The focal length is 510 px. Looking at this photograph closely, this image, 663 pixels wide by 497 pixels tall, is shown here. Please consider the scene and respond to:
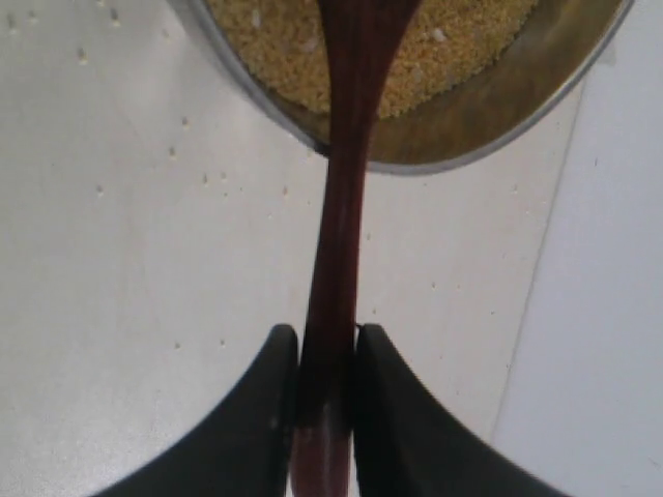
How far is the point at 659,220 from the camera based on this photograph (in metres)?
0.25

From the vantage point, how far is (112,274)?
16.8 cm

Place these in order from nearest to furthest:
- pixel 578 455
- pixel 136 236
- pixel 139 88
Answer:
1. pixel 139 88
2. pixel 136 236
3. pixel 578 455

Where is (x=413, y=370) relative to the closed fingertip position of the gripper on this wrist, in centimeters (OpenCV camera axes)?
(5.0, 5.2, 17.8)

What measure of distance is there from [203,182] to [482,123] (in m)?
0.09

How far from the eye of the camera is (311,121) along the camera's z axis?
0.12 meters

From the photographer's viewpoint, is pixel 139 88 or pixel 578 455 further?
pixel 578 455

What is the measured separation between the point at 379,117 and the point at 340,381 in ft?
0.24

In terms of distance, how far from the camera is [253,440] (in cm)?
7.2

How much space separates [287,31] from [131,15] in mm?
50

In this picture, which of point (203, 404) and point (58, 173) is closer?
point (58, 173)

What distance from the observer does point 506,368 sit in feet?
1.20

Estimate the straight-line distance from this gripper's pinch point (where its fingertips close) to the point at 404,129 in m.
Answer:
0.07

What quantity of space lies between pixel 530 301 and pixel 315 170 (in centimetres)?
20.8

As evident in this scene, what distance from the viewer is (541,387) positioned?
0.35m

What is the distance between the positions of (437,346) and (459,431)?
0.763ft

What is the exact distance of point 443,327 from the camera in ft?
0.97

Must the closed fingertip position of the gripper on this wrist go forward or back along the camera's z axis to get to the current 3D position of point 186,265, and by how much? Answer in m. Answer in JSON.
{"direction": "forward", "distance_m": 0.061}

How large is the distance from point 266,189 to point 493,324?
8.00 inches

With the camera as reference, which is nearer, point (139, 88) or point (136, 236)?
point (139, 88)

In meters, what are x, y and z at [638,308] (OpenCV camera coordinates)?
(0.162, 0.042, 0.269)

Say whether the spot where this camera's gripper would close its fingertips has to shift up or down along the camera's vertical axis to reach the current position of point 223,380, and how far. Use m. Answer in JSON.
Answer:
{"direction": "down", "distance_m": 0.033}

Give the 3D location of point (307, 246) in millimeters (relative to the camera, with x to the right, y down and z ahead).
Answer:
(-9, 8, 209)

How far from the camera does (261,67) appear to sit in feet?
0.37

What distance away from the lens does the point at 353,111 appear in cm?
10.2

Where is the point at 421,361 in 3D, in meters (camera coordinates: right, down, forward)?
(0.054, 0.079, 0.299)

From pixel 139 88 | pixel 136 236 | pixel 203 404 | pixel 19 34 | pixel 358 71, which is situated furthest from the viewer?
pixel 203 404
